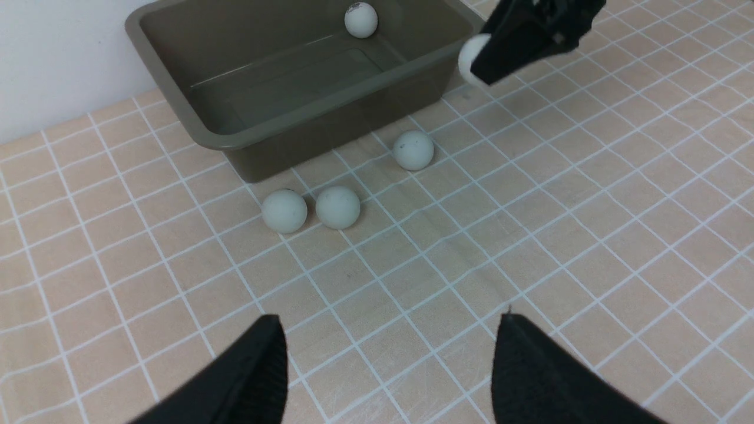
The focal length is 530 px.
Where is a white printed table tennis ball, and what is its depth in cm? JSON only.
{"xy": [284, 205], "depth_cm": 45.7}
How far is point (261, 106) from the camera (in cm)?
58.1
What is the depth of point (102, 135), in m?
0.553
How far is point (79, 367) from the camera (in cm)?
40.7
